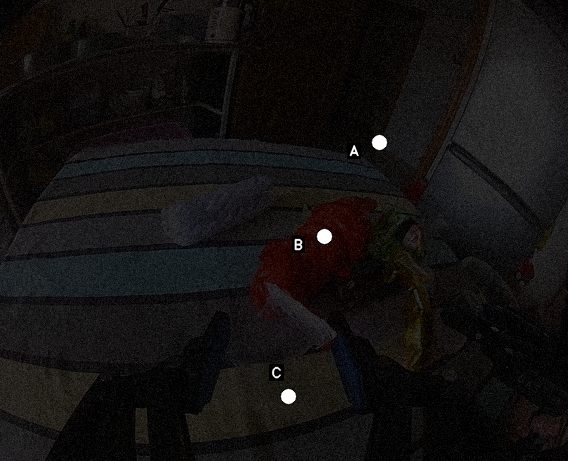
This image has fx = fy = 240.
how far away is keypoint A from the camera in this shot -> The camera sees keypoint A at a depth of 95.5 inches.
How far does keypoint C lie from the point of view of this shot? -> The picture puts keypoint C at a depth of 4.5 inches.
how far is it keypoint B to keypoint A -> The distance from keypoint B to keypoint A is 106.8 inches.
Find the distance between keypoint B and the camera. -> The z-distance from the camera to keypoint B is 6.1 inches.
